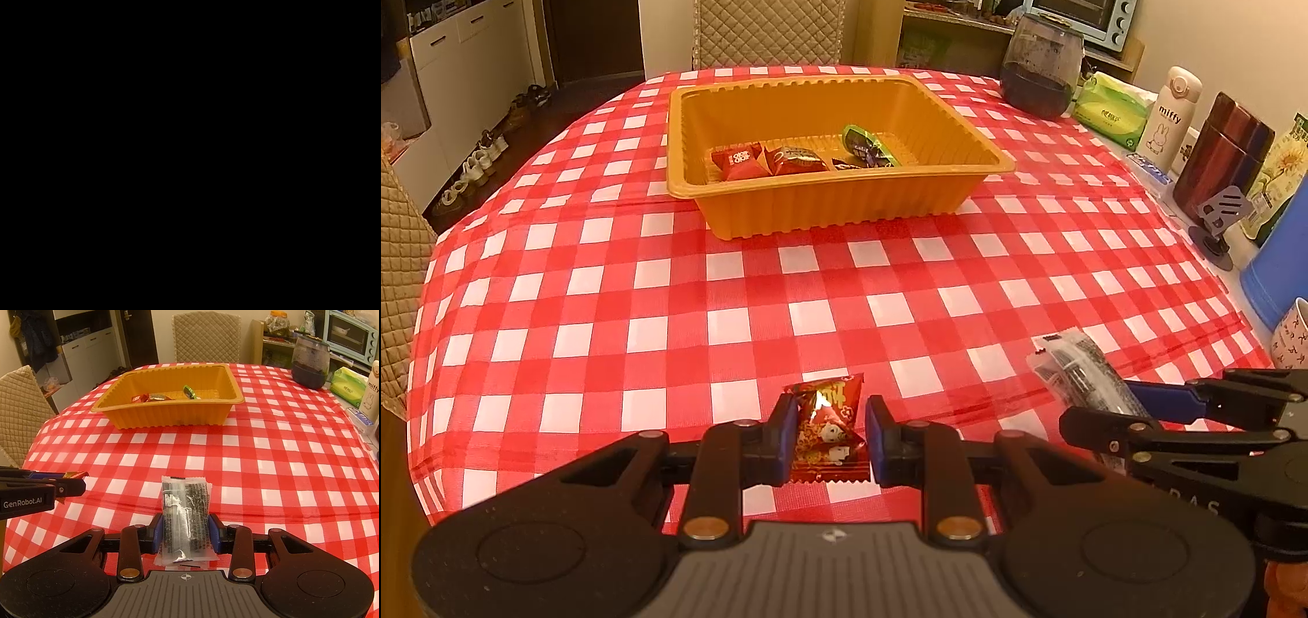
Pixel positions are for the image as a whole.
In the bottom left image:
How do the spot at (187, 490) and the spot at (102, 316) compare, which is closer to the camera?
the spot at (187, 490)
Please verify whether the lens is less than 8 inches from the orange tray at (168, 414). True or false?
false
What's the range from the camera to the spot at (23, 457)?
26.9 inches
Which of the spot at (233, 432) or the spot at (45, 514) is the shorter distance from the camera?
the spot at (45, 514)
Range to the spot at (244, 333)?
44.2 inches
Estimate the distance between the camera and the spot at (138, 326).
98.0 inches
